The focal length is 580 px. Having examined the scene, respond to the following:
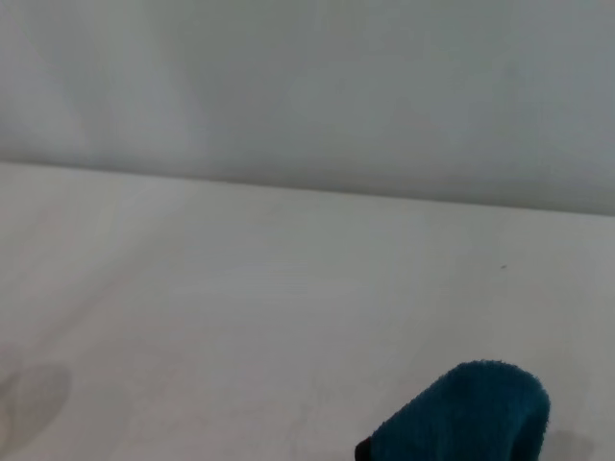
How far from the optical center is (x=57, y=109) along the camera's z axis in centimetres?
55.3

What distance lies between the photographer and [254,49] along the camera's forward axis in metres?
0.42

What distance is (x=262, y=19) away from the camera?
399mm

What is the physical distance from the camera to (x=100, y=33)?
0.46m

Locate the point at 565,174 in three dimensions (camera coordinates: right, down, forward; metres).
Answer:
(0.177, -0.041, 0.413)

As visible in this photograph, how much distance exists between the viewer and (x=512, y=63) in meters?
0.36

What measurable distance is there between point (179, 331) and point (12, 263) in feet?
0.72

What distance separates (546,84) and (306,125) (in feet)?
0.59

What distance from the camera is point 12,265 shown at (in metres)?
0.54

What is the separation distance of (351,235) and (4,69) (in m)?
0.35

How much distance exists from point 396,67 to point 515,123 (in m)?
0.09

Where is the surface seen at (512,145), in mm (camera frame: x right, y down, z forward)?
(139, -60, 409)

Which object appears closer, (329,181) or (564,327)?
(564,327)

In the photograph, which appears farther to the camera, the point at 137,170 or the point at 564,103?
the point at 137,170

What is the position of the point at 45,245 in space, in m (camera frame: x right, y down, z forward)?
(-0.250, 0.013, 0.548)

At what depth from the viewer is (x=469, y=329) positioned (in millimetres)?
368

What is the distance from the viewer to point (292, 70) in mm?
424

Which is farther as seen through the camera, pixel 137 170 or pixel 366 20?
pixel 137 170

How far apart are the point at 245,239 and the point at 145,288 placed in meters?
0.09

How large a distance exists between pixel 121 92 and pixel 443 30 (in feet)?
0.93

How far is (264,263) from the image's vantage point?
459 millimetres
